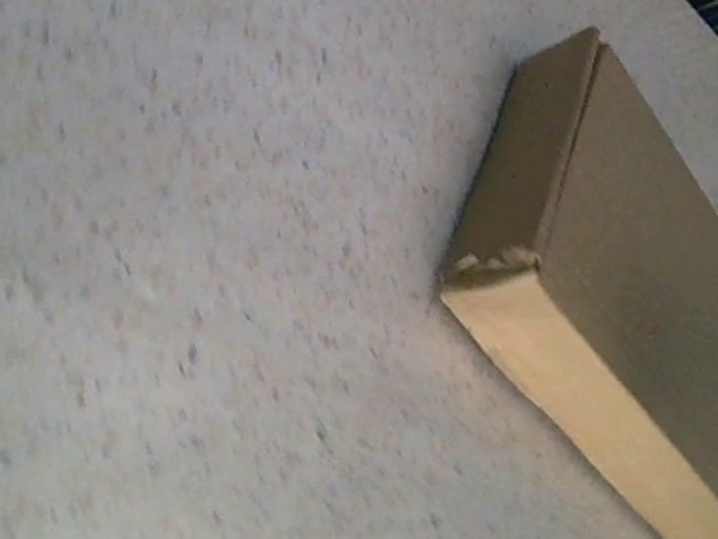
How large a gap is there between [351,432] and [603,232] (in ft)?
0.51

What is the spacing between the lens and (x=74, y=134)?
245 mm

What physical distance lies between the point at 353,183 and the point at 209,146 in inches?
2.90

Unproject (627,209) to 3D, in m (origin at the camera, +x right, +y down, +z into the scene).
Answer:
(0.134, -0.030, 0.394)

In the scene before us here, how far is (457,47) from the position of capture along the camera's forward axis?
0.41 meters

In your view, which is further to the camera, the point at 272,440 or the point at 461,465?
the point at 461,465

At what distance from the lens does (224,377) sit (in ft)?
0.90

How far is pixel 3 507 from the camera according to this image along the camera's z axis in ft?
0.71

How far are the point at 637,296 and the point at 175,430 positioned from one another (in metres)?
0.24

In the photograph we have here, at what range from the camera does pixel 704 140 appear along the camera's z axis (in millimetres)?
642

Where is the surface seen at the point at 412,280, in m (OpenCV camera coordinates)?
(0.024, 0.004, 0.353)

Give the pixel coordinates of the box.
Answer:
(623, 288)

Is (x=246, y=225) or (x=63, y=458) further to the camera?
(x=246, y=225)

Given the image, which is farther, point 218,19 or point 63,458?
point 218,19

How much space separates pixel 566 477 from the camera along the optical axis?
1.366 ft

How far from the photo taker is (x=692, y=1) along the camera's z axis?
27.86 inches

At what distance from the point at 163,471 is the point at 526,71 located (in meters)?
0.29

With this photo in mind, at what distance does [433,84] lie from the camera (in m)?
0.39
